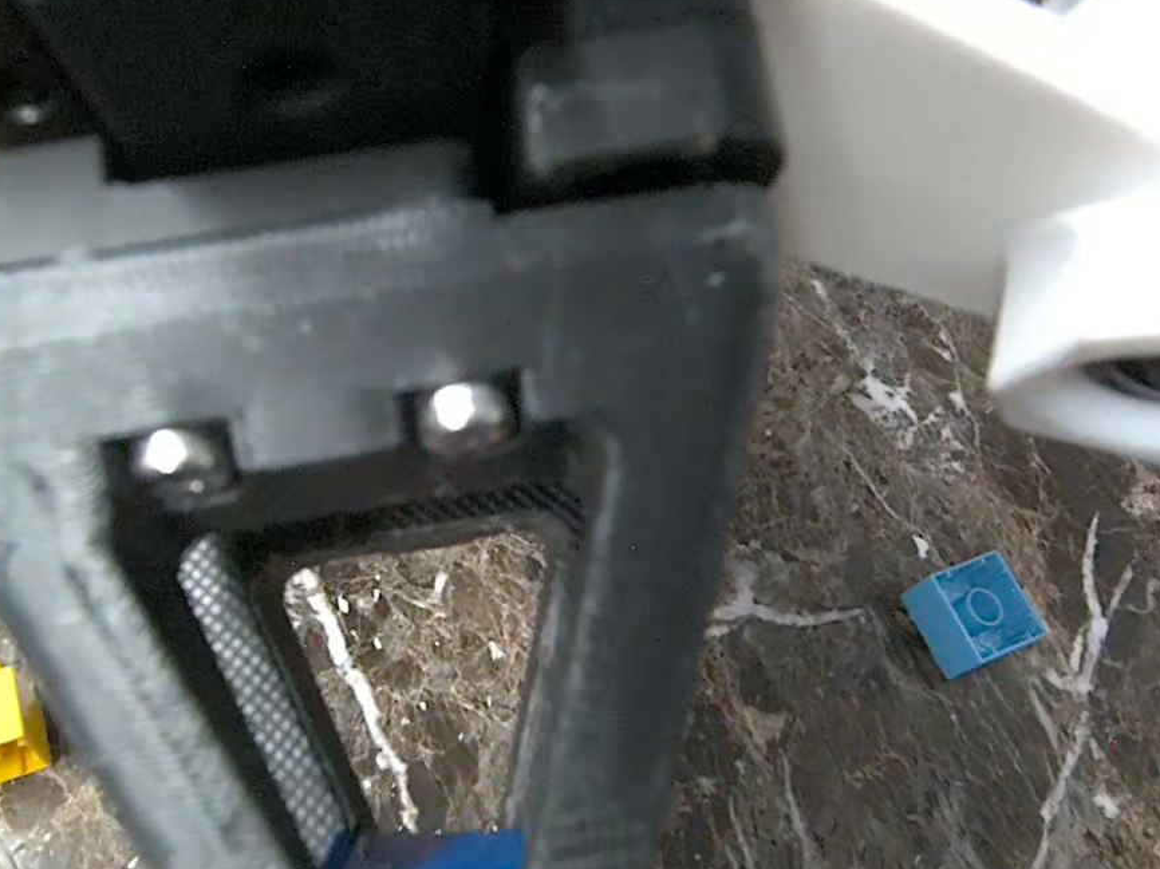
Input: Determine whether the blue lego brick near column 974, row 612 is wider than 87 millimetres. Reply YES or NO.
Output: NO.
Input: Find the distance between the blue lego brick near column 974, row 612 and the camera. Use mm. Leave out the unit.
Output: 315
